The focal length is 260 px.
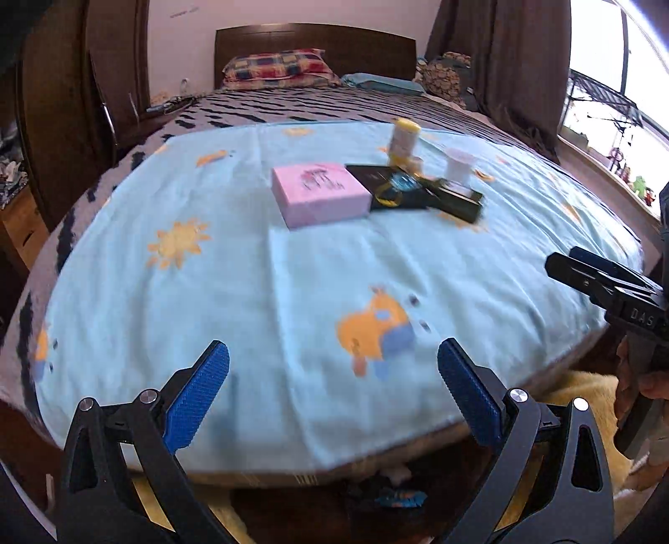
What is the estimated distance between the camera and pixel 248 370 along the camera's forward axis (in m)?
0.124

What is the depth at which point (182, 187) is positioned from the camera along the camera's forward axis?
0.860 ft

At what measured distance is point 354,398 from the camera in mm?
123

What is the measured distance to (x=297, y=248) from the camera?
0.191m

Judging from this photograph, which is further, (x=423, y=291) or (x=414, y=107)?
(x=414, y=107)

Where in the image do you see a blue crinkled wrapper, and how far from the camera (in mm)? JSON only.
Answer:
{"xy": [404, 181], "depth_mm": 238}

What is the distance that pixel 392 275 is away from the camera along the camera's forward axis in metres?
0.178

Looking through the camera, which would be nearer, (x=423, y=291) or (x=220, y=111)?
(x=423, y=291)

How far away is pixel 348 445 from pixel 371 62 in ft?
6.726

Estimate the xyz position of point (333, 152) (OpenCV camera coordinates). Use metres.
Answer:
(-0.003, -0.174, 0.356)

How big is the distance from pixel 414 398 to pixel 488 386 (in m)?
0.064

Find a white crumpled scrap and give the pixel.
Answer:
(397, 473)

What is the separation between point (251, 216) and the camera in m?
0.220

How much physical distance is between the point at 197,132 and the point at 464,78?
1693 mm

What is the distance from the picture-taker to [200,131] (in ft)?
1.523

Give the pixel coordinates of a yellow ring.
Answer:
(387, 195)

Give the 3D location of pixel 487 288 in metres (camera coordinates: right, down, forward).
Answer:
(0.117, 0.014, 0.173)

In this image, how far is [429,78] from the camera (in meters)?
1.418

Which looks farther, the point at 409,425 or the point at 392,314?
the point at 392,314

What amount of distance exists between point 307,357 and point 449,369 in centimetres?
7.4
